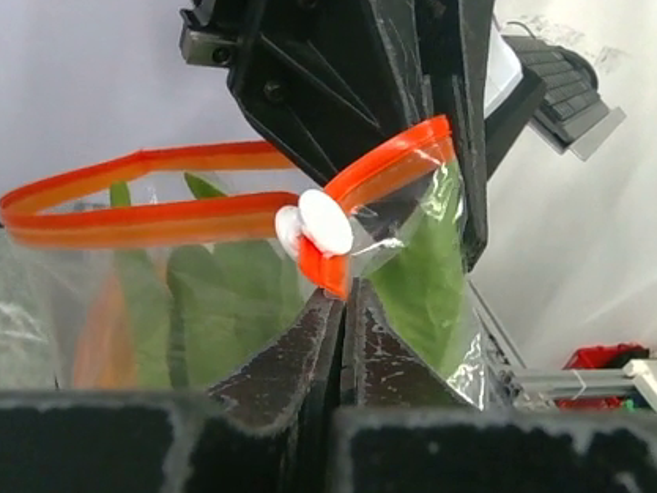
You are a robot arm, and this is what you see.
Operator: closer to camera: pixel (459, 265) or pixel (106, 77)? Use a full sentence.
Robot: Of the two, pixel (459, 265) and pixel (106, 77), the one nearest the camera is pixel (459, 265).
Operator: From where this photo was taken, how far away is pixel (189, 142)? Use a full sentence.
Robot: Pixel (189, 142) sits 71.3 cm from the camera.
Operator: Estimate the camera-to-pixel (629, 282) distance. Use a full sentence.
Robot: The estimated depth of pixel (629, 282) from the camera is 179.4 cm.
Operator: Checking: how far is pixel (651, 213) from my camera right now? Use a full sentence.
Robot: Pixel (651, 213) appears at a camera distance of 157.3 cm.
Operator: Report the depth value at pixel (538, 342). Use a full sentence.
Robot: Pixel (538, 342) is at a depth of 181.1 cm.
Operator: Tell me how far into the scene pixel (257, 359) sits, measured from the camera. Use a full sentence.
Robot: The distance from the camera to pixel (257, 359) is 9.9 cm.
